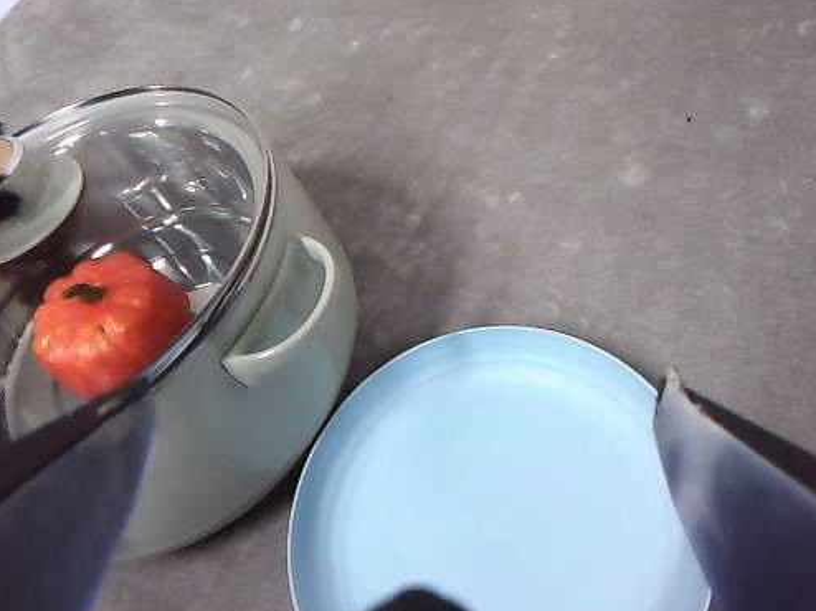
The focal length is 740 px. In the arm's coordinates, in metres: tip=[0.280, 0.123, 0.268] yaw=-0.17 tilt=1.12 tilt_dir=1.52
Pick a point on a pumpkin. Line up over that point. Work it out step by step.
Pumpkin: pixel (111, 322)
Where the gripper would land: below the picture
Offset right in the picture ≈ -0.190 m
Offset up in the picture ≈ 0.158 m
Picture right, in the arm's axes = (cos(yaw), sin(yaw)) = (cos(-0.17), sin(-0.17)) = (0.986, -0.169)
Picture up, in the arm's axes = (-sin(yaw), cos(yaw)) = (0.169, 0.986)
Move = offset right × picture right + offset up × picture up = -0.190 × (0.986, -0.169) + 0.158 × (0.169, 0.986) = (-0.161, 0.188) m
Target = tip + move = (0.280, 0.123) + (-0.161, 0.188) = (0.119, 0.311) m
Distance to move = √((-0.161)² + 0.188²) = 0.248 m
Lined up to begin with (within 0.02 m)? 0.248 ≥ 0.02, so no
